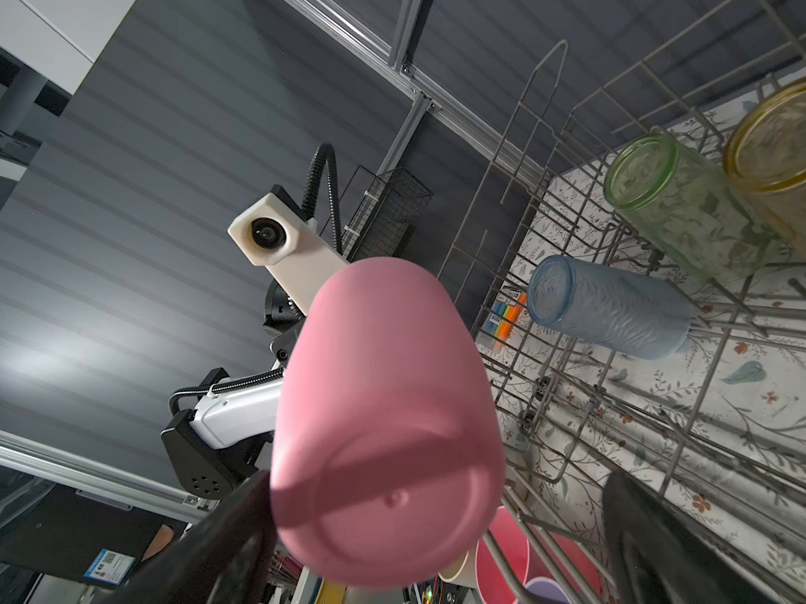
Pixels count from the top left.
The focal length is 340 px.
If a vertical line through the gripper splits the frame and I delete the piece holding the blue tumbler at 624,311, is it the left or right piece that gets deleted?
(A) left
(B) right
(B) right
Is the sign of range_to(the blue tumbler at 624,311) minus range_to(the pink cup at 389,460) positive or negative?
(A) positive
(B) negative
(A) positive
Does nudging the pink cup at 389,460 toward the left edge of the picture mean closing in on the blue tumbler at 624,311 sideways?
(A) no
(B) yes
(A) no
If the camera's view of one object were obstructed by the other after lining them up, which would be doing the obstructing, the blue tumbler at 624,311 or the pink cup at 389,460?
(A) the blue tumbler
(B) the pink cup
(B) the pink cup
